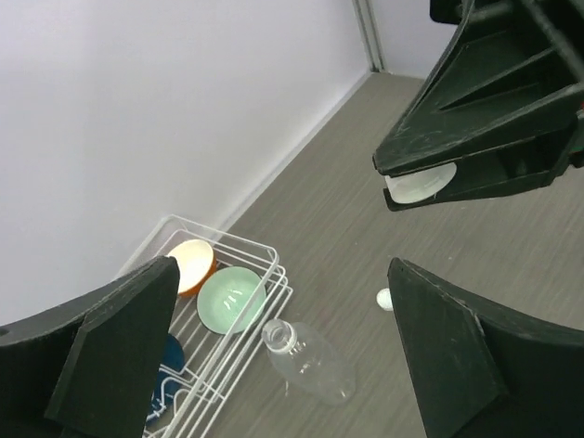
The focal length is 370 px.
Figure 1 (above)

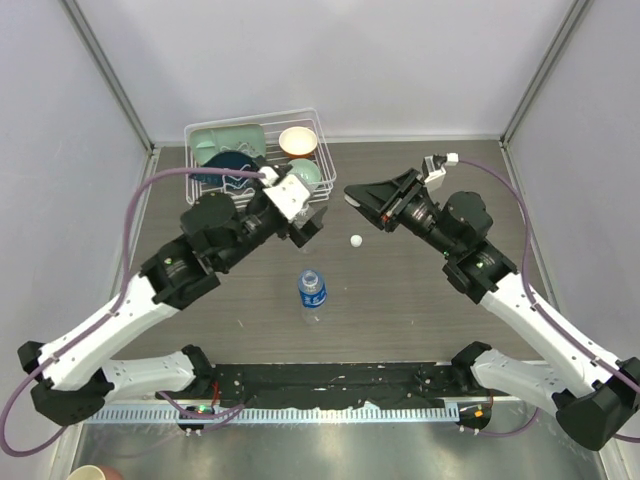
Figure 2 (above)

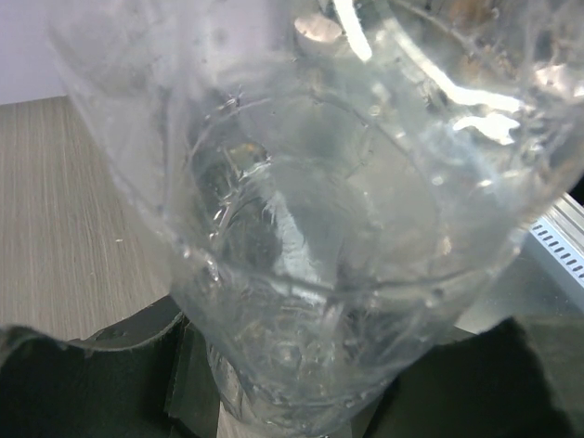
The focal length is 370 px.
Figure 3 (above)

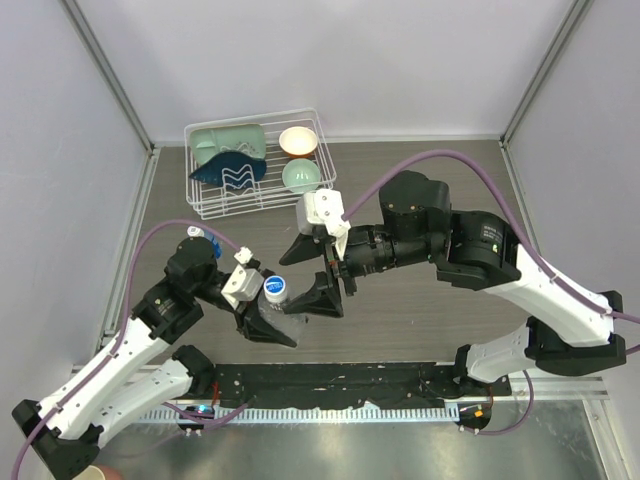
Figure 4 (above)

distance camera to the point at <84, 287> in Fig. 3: 43.3cm.
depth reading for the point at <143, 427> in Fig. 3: 6.4cm.
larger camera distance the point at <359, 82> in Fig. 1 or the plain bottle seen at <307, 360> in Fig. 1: The point at <359, 82> in Fig. 1.
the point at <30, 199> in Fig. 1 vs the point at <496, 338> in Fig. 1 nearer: The point at <496, 338> in Fig. 1.
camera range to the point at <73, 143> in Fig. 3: 58.0cm.
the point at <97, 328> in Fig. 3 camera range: 40.4cm.
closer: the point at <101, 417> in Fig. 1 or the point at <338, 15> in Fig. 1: The point at <101, 417> in Fig. 1.
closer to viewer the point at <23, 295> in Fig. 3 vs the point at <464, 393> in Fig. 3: The point at <464, 393> in Fig. 3.
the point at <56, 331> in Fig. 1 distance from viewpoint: 7.3cm.
